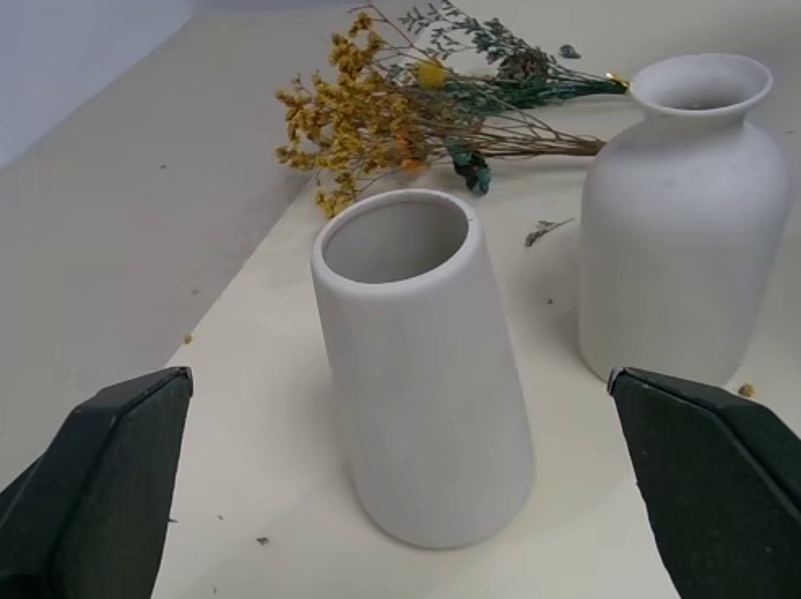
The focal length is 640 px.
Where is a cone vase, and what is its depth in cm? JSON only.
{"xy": [426, 374], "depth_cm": 20.3}
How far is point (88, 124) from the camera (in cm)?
70.9
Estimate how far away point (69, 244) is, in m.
0.523
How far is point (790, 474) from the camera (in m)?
0.066
